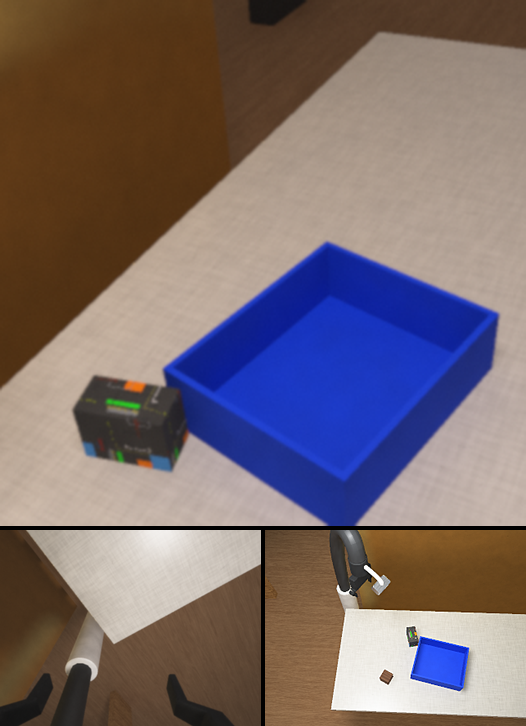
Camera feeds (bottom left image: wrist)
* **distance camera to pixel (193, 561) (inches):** 15.6
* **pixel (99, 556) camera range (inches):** 15.0
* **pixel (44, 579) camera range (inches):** 41.5
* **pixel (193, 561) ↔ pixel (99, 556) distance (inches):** 7.8
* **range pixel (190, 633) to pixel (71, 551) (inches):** 48.7
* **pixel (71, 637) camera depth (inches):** 55.2
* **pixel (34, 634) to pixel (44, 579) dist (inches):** 18.1
